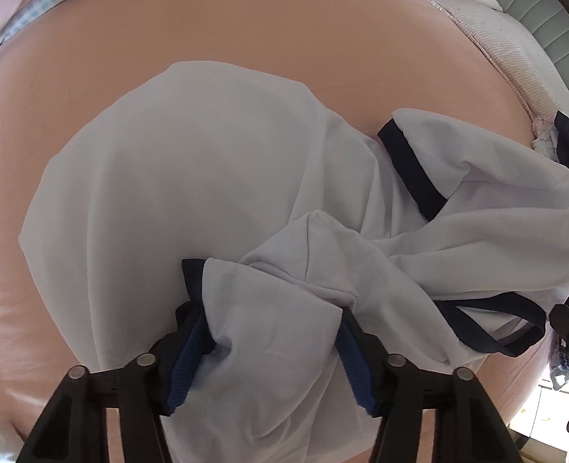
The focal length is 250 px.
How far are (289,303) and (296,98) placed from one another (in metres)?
0.106

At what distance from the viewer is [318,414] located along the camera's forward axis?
10.4 cm

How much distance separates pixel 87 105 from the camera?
12.1cm

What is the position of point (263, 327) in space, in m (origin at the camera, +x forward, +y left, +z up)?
(0.090, 0.008, -0.036)

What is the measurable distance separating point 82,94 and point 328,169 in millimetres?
188

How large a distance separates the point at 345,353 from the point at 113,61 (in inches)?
9.61

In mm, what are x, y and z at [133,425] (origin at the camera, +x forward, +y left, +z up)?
(39, 36, -47)

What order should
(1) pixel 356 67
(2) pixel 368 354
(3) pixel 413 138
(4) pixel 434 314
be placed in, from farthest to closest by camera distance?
1. (1) pixel 356 67
2. (3) pixel 413 138
3. (4) pixel 434 314
4. (2) pixel 368 354

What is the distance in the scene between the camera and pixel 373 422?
108 millimetres

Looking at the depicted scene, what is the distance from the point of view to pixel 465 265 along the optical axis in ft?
0.330

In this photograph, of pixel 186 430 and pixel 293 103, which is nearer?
pixel 186 430

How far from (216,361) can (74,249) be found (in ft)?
0.311

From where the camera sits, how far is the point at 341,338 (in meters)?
0.092

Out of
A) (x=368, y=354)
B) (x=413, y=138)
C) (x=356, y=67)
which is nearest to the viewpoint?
(x=368, y=354)

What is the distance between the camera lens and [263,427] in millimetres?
82

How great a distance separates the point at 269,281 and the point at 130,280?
0.203 feet

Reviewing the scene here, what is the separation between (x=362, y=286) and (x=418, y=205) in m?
0.060

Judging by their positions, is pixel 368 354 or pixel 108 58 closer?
pixel 368 354

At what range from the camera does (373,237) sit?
121mm

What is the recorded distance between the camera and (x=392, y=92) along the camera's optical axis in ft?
0.496

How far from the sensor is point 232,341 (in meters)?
0.088

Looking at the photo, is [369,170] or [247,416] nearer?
[247,416]

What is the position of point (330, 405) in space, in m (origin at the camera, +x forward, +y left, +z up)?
(0.105, -0.025, -0.088)
